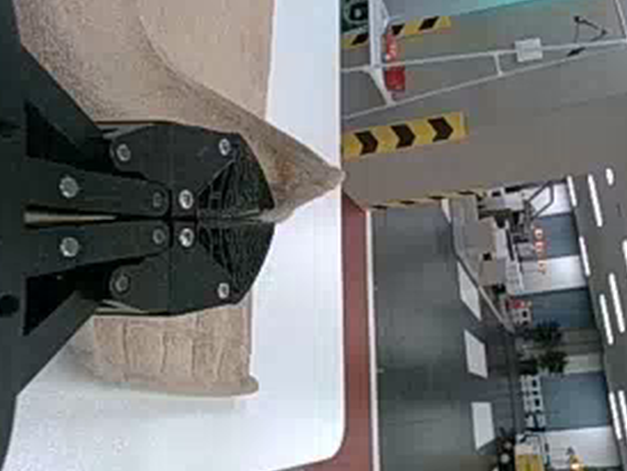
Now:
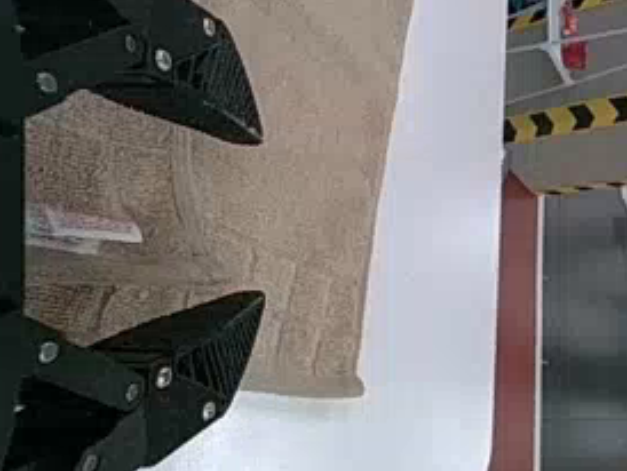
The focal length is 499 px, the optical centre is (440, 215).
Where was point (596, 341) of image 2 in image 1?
[425, 347]
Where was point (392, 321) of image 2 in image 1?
[259, 311]
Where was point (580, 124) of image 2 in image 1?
[402, 142]
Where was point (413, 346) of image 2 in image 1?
[277, 332]
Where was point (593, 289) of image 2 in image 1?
[421, 297]
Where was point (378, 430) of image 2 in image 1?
[253, 404]
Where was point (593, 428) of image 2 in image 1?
[427, 429]
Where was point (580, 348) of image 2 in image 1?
[411, 355]
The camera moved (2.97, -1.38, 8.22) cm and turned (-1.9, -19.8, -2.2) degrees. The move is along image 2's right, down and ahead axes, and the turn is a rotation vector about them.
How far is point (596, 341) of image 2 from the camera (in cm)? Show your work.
Same point in image 1: (425, 347)
Lens distortion: small
Without the rotation = (425, 347) rotated by (1.9, 19.8, 2.2) degrees = (597, 338)
Parallax in y = 338 − 341 = -3 px, too small to triangulate
Depth ≈ 416.6 cm
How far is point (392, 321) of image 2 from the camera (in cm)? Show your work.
Same point in image 1: (259, 311)
Lens distortion: small
Without the rotation = (259, 311) rotated by (1.9, 19.8, 2.2) degrees = (436, 285)
Parallax in x = 436 − 392 = 44 px
Pixels from centre = 436 − 440 = -4 px
Depth = (focal length × move right − pixels from centre × move ahead) / parallax = (499 × 2.97 − (-4) × 8.22) / 44 = (1482.03 − (-32.88)) / 44 = 1514.91 / 44 = 34.4 cm
